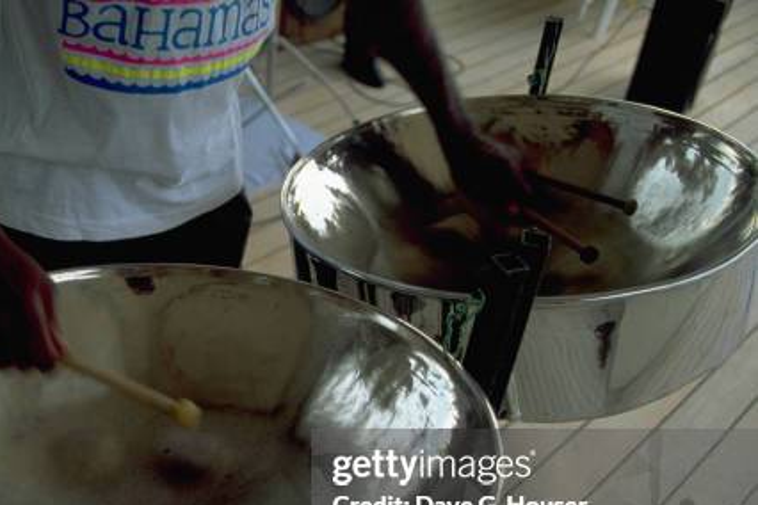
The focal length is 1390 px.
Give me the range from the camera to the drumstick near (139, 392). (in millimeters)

approximately 1135 millimeters

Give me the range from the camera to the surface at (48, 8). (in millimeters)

approximately 1281 millimeters

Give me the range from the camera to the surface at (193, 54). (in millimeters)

approximately 1323 millimeters

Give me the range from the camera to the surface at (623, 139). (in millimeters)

approximately 1567 millimeters

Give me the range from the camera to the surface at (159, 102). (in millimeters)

approximately 1347 millimeters

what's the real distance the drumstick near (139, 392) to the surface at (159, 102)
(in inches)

approximately 13.7 inches

